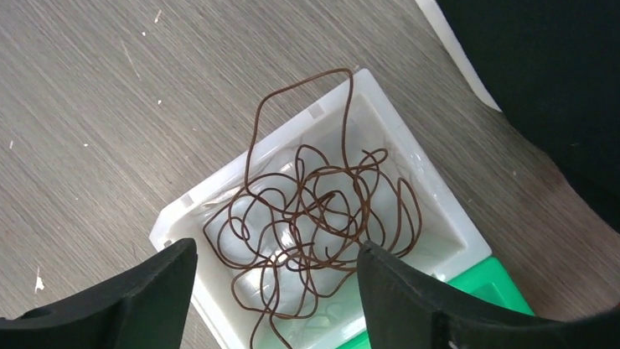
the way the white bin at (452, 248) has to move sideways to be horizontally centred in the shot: left.
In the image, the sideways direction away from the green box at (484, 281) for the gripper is left.
